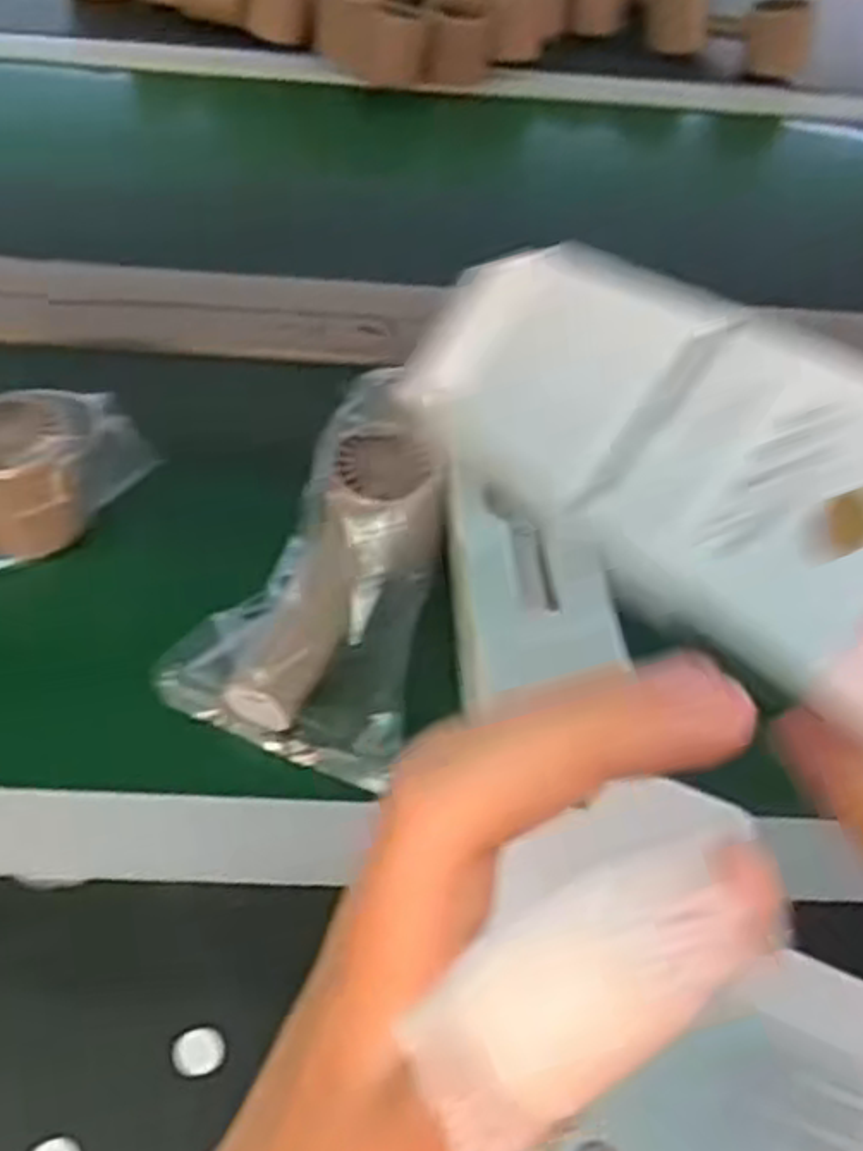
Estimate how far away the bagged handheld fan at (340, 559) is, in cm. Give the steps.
Opposite edges: (398, 369), (233, 736)
True span: about 18.4 cm
Span in the image = sqrt((398 - 233)^2 + (736 - 369)^2) = 402 px
Focal length: about 1150 px
Distance from the camera = focal length * true span / span in the image = 1150 * 18.4 / 402 = 52.6 cm
